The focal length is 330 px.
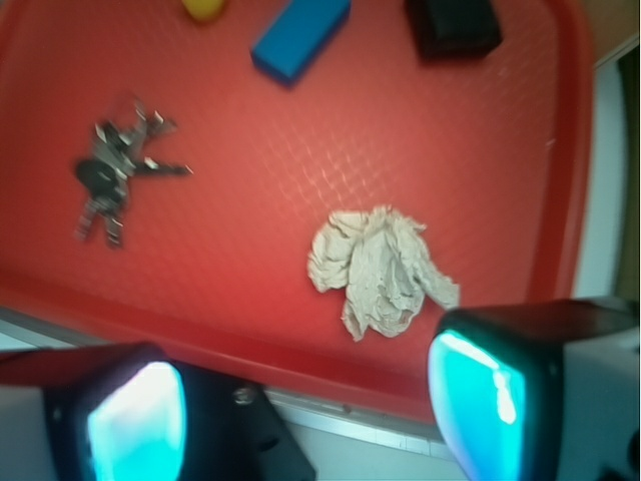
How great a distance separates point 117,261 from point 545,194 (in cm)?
26.1

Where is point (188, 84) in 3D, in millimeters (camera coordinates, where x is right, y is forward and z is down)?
(-71, 198, -98)

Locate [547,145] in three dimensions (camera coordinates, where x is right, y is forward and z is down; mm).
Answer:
(149, 193, -61)

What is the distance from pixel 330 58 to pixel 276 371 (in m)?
0.184

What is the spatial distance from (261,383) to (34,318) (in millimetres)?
151

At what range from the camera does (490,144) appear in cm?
19.4

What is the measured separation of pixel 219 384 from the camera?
176 millimetres

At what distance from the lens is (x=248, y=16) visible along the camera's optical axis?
7.81 inches

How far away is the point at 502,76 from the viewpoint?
0.195 m

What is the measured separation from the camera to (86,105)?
199 millimetres

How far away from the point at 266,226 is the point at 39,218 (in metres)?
0.146

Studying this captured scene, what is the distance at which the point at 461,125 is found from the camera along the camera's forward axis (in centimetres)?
19.5

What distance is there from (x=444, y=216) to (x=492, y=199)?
0.103ft

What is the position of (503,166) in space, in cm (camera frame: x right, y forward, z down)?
(12.0, 19.3, -4.7)

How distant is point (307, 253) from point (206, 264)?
60mm

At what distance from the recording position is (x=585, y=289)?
0.190 metres

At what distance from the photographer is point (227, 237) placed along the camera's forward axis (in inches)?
7.68

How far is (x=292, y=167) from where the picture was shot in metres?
0.195
